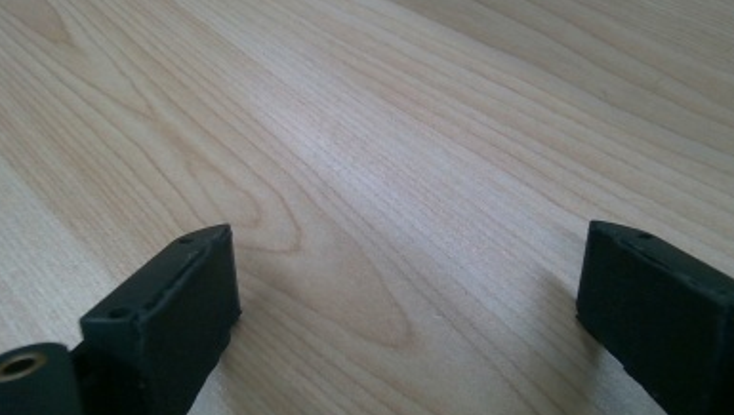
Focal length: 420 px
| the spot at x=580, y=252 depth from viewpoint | 11 centimeters. |
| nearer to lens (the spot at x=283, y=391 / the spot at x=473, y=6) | The spot at x=283, y=391. |
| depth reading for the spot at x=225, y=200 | 12 centimeters. |
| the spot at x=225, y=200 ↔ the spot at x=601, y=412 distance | 10 centimeters. |
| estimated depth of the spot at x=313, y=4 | 16 centimeters. |
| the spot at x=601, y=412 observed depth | 9 centimeters. |
